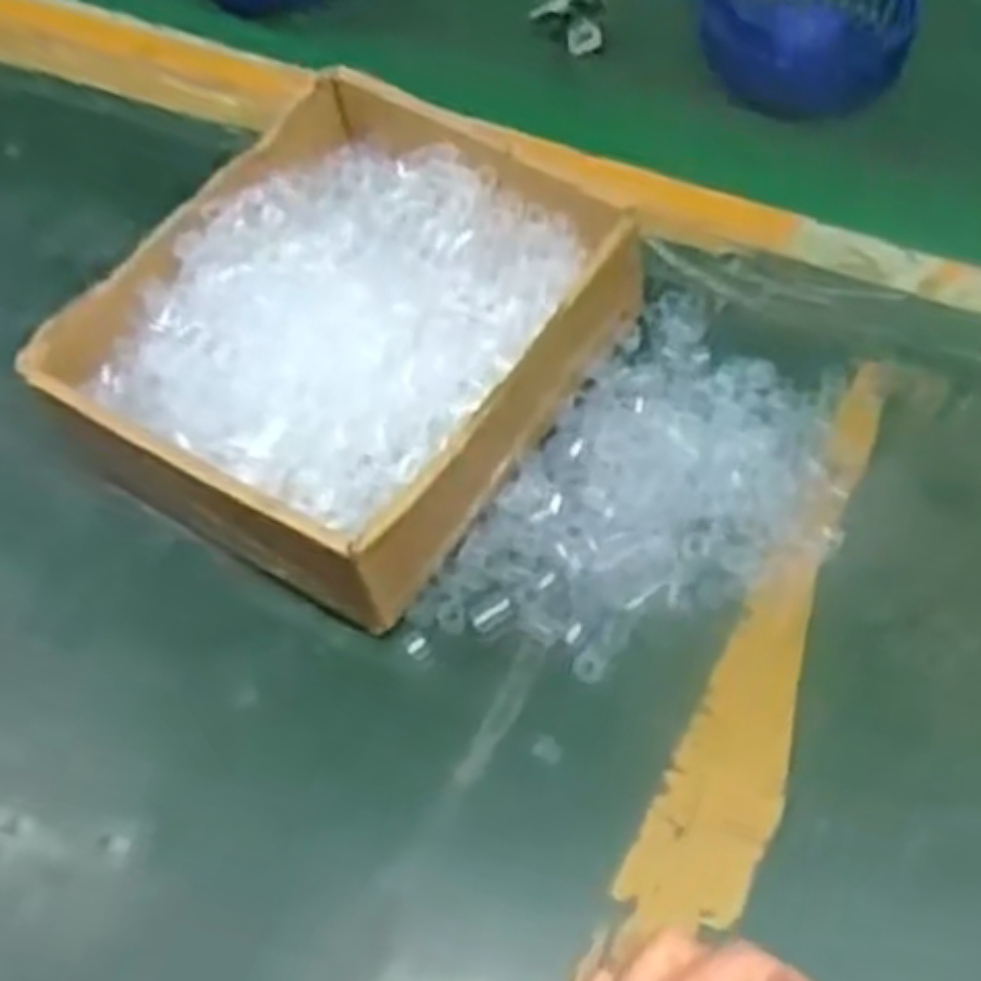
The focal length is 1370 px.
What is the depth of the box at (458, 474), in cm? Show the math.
Edge pixels: (475, 127), (171, 519)
Physical size ≈ 17.5 cm
Size in the image = √((475 − 171)² + (519 − 127)²) = 496 px
Depth = focal length × physical size / size in the image = 1370 × 17.5 / 496 = 48.3 cm
